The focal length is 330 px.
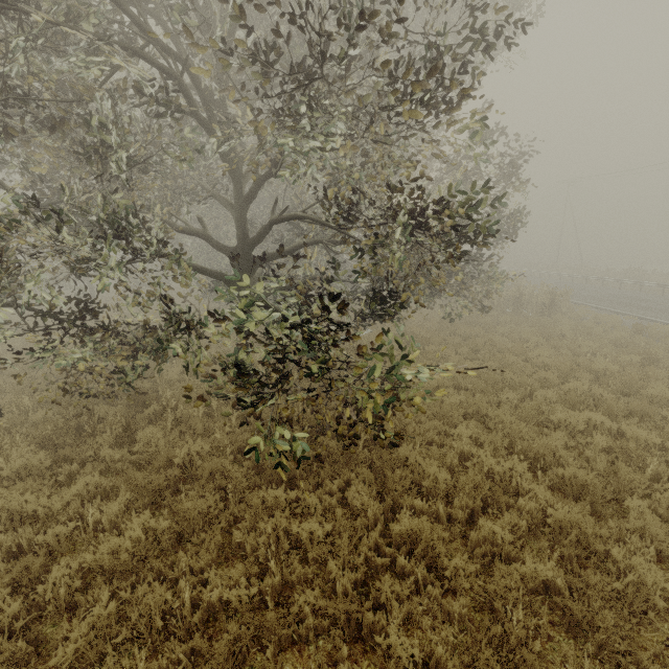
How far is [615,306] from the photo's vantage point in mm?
20484

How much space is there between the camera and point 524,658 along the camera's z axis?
10.7 feet

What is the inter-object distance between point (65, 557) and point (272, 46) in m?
7.60

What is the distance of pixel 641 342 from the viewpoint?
1338 centimetres

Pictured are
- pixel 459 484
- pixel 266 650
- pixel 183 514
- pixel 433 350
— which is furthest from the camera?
pixel 433 350

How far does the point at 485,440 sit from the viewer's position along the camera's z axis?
6.66 m

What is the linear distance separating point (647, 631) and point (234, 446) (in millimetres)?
6537

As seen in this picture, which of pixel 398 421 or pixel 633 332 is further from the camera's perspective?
pixel 633 332

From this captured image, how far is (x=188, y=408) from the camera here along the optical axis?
7.97 meters

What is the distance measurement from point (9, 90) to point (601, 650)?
10.1 metres

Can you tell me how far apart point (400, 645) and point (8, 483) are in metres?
7.01

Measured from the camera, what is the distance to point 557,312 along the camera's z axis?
60.3ft

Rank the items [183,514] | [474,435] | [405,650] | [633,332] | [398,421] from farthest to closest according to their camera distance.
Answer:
[633,332] → [398,421] → [474,435] → [183,514] → [405,650]

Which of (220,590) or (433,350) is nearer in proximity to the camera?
(220,590)

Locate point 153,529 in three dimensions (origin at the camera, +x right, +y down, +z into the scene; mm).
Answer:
(-2728, 2932, 5031)

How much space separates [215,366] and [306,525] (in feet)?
26.1

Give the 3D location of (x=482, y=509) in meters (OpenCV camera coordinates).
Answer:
(2.45, 2.91, 5.55)

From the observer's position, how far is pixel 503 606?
12.0ft

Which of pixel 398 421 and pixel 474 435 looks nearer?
pixel 474 435

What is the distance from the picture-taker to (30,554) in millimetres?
4645

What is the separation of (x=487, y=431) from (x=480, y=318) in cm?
1139

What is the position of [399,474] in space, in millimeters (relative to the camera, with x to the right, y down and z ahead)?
(1168, 2495, 5980)
